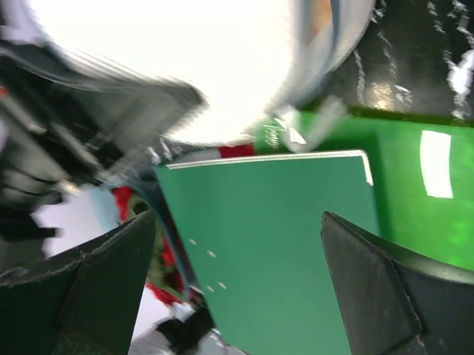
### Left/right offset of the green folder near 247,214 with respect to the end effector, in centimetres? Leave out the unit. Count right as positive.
1.1

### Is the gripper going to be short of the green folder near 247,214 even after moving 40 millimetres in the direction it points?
Yes.

